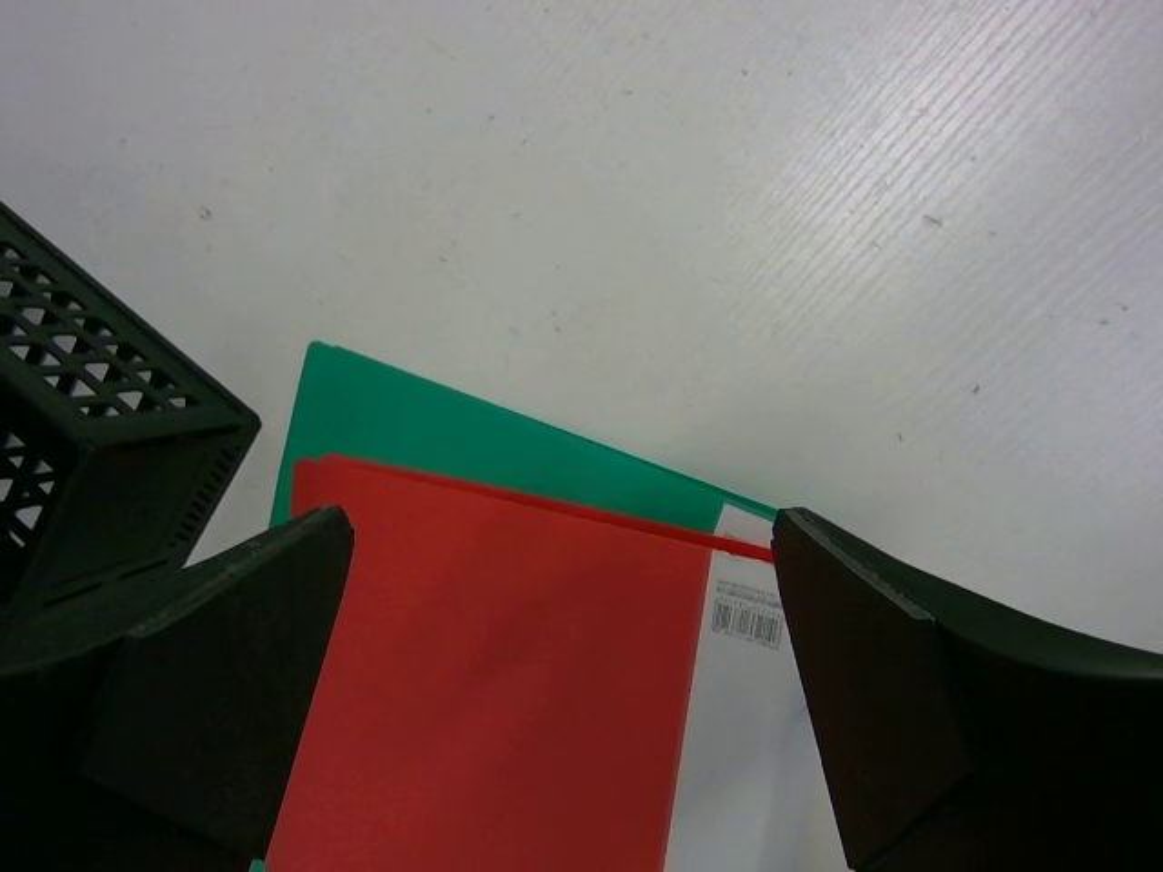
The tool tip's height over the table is 14 centimetres.
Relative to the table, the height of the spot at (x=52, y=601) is 7 centimetres.
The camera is 28 centimetres above the table.
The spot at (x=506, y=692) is 2 centimetres above the table.
